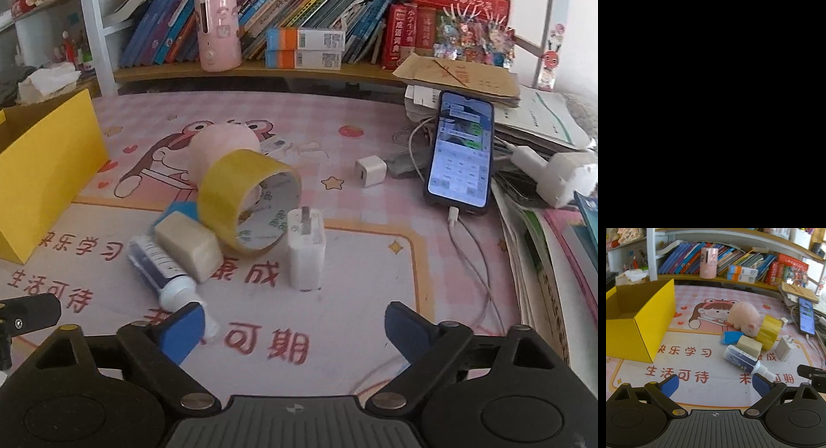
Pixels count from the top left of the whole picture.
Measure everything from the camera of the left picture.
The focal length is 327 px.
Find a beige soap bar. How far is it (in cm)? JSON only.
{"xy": [190, 244], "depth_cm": 25.1}
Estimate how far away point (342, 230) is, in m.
0.316
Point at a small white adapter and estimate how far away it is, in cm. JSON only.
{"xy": [371, 169], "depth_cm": 35.0}
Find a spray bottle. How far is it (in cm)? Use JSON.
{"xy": [164, 270], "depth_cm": 23.9}
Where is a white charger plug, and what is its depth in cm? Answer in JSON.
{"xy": [306, 253], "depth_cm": 23.6}
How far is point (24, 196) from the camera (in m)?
0.274
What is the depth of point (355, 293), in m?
0.263
